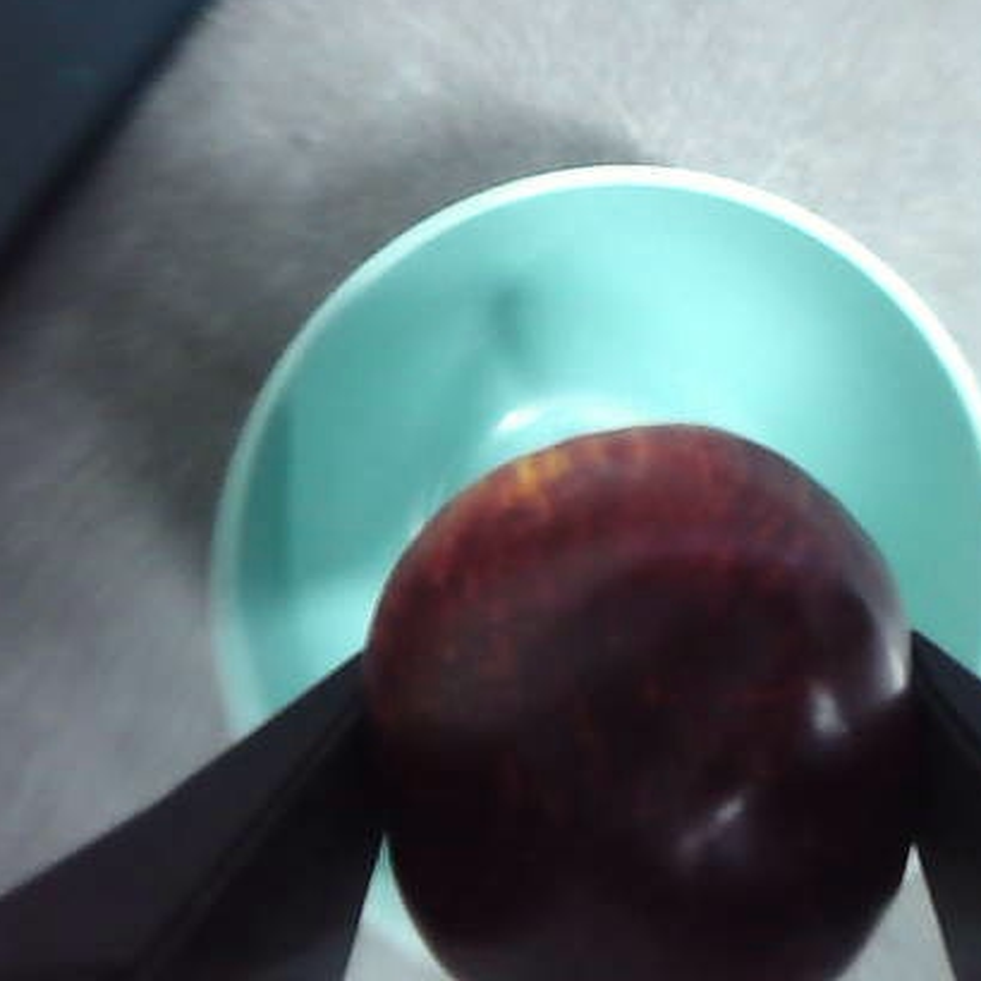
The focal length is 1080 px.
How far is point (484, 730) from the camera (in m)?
0.095
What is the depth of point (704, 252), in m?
0.185
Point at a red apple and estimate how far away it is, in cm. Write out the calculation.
Position in the image: (640, 644)
Edge pixels: (369, 703), (910, 703)
Size in the image = 910 - 369 = 541 px
Actual size ~ 5.1 cm
Depth = focal length * actual size / size in the image = 1080 * 5.1 / 541 = 10.2 cm
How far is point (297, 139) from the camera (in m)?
0.214
